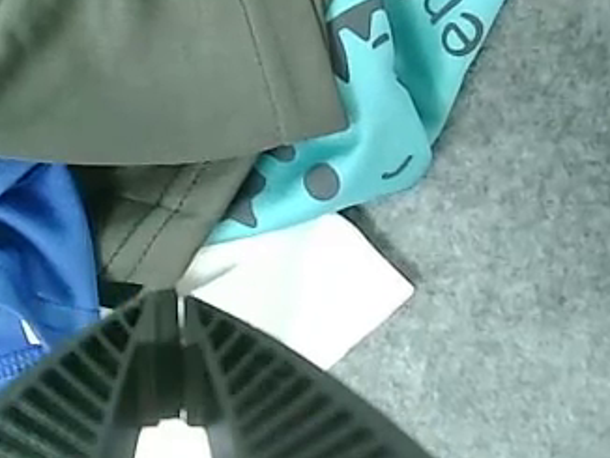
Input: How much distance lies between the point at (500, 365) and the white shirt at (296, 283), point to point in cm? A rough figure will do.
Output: ~7 cm
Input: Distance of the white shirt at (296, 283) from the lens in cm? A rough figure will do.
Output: I'd estimate 25 cm.
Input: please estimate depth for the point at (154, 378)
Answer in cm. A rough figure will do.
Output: It's roughly 12 cm from the lens.
